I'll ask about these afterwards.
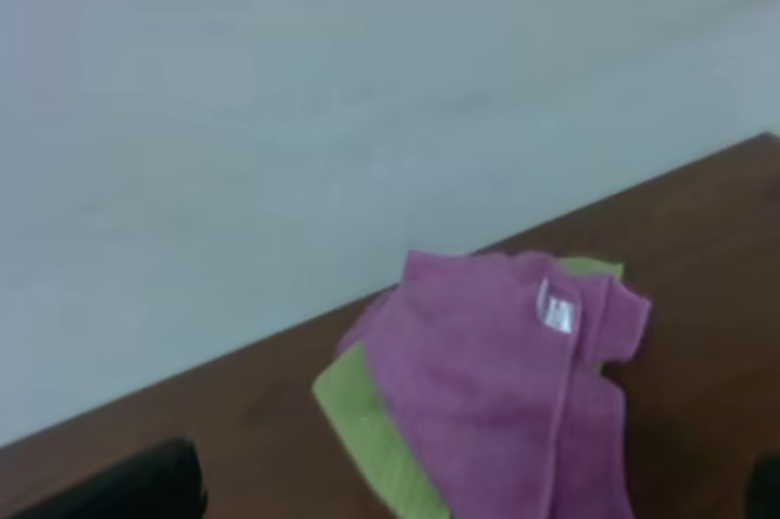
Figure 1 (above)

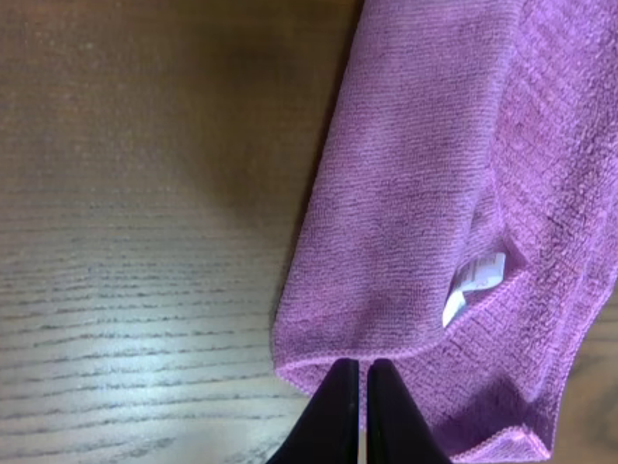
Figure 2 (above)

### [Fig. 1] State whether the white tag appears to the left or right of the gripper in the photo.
right

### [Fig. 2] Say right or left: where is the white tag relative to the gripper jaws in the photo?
right

